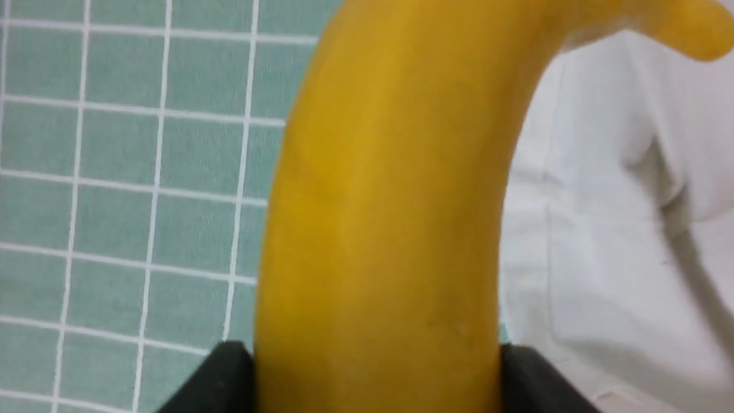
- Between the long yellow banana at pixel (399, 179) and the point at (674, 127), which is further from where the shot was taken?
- the point at (674, 127)
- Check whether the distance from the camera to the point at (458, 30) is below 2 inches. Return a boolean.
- false
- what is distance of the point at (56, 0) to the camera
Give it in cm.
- 39.5 centimeters
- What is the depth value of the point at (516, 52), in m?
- 0.106 meters
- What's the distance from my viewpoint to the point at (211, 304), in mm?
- 378 millimeters
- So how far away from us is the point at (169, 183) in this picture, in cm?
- 38.2 centimeters
